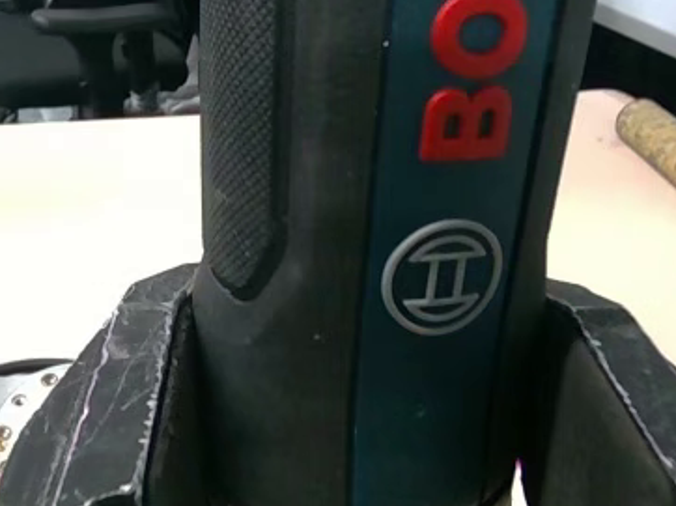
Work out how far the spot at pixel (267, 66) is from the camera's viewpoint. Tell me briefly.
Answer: The spot at pixel (267, 66) sits 6 cm from the camera.
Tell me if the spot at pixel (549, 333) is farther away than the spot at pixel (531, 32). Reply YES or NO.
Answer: YES.
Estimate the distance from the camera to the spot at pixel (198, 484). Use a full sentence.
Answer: The z-distance from the camera to the spot at pixel (198, 484) is 8 cm.
